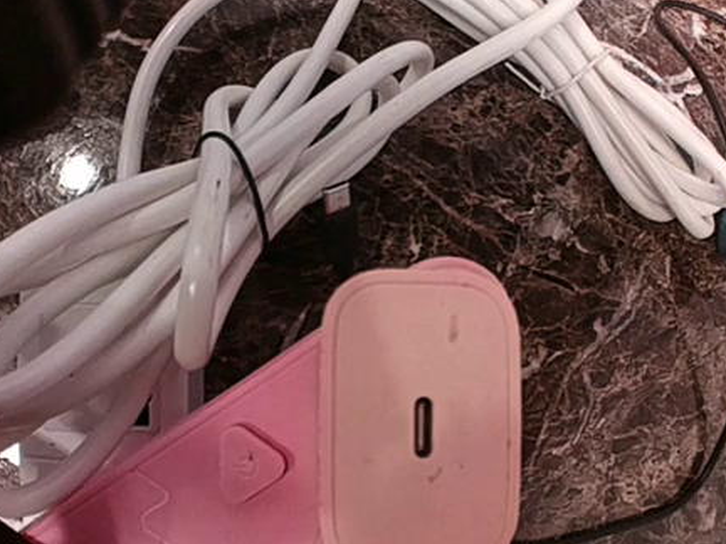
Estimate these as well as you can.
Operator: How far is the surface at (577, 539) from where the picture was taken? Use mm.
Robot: 180 mm
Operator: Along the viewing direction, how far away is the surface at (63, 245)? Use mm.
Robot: 107 mm
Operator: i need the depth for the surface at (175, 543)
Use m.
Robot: 0.107 m
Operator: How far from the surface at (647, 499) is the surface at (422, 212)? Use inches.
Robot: 5.4 in
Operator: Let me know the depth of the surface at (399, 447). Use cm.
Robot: 7.3 cm
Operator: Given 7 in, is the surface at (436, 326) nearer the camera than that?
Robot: yes
